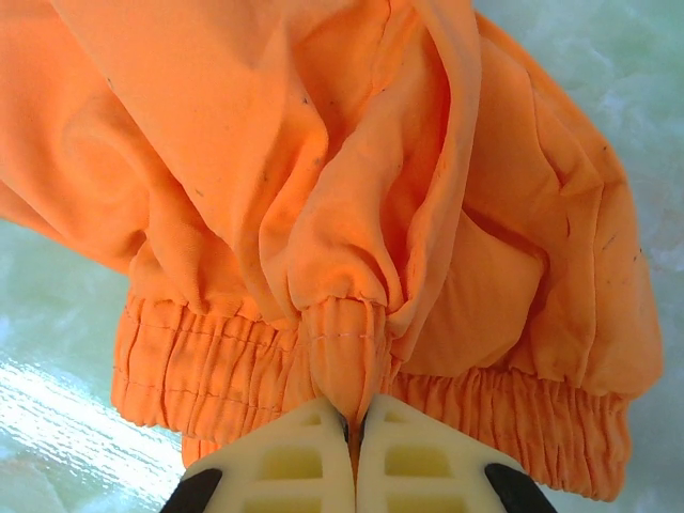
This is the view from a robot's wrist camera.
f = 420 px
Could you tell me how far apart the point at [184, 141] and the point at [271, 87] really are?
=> ~3.0 centimetres
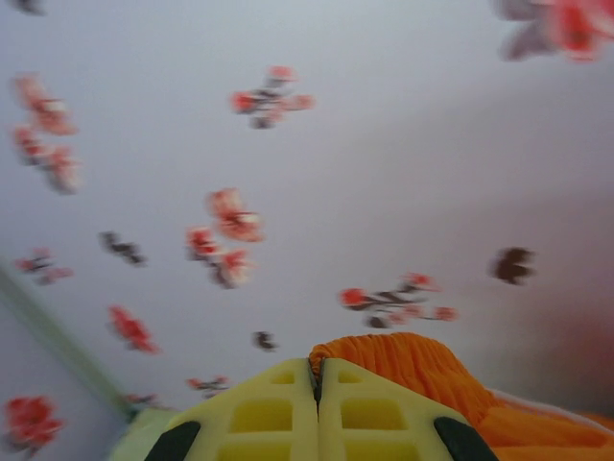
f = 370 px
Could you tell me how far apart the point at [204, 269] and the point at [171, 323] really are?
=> ~15.9 centimetres
